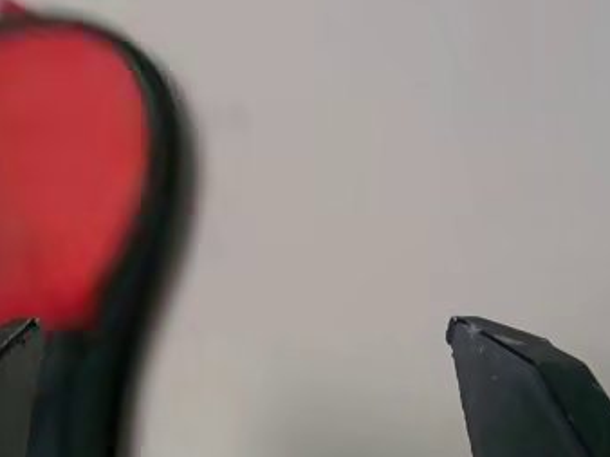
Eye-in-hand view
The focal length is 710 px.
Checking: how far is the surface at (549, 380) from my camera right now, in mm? The surface at (549, 380) sits about 99 mm away.
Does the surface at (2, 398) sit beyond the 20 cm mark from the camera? No
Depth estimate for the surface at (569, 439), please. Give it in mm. Depth: 90 mm.
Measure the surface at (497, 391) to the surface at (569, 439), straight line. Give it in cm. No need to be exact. It's about 2 cm.
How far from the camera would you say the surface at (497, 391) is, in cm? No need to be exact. 11 cm or so.
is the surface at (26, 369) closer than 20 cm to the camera Yes
